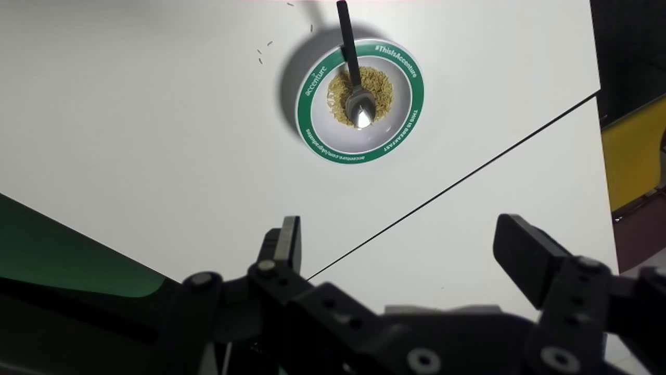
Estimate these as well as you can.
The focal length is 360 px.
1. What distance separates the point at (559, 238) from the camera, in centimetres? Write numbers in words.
Eighty centimetres
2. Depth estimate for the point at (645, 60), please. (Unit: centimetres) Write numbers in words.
One hundred sixty-four centimetres
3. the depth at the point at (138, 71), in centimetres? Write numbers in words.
Forty centimetres
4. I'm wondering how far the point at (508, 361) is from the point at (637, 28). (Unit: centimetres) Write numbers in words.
Two hundred seven centimetres
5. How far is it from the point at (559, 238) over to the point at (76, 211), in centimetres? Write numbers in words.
Ninety-three centimetres
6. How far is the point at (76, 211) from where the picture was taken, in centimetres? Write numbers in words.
Forty-nine centimetres
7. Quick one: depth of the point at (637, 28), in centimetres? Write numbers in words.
One hundred fifty-three centimetres
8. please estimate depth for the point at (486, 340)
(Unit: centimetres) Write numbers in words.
Eight centimetres
